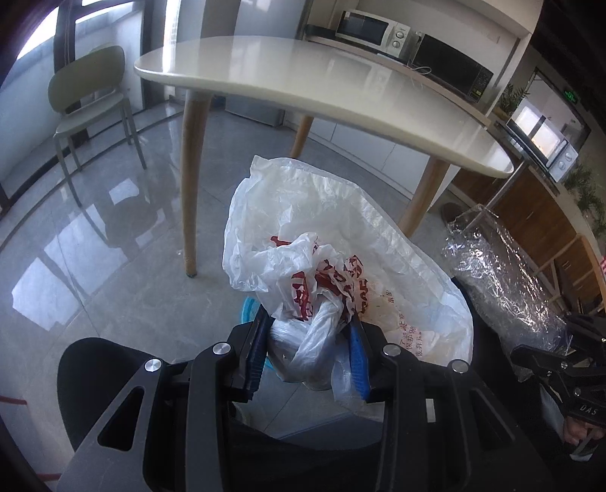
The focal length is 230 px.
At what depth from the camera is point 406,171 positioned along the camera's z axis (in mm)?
1262

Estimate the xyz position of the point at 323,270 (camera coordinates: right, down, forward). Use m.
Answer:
(0.007, 0.009, 0.098)

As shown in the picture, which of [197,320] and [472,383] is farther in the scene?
[197,320]

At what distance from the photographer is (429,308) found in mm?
129

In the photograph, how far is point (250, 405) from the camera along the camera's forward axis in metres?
0.58

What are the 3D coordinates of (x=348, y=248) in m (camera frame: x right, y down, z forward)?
(0.022, -0.001, 0.125)

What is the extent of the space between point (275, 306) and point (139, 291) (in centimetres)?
85.4

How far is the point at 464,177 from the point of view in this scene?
1478 mm

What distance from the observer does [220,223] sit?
3.099 ft

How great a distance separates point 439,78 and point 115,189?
74.26 inches

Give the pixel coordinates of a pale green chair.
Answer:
[90,110]

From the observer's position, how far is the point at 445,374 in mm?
62

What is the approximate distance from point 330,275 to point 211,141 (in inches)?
59.38

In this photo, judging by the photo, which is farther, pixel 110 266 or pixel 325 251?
pixel 110 266

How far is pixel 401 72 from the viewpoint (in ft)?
2.90

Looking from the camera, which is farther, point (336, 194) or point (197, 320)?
point (197, 320)

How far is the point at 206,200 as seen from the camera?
3.279ft

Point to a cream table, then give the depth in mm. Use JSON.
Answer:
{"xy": [341, 87], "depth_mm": 163}

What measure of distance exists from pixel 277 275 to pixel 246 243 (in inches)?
0.96
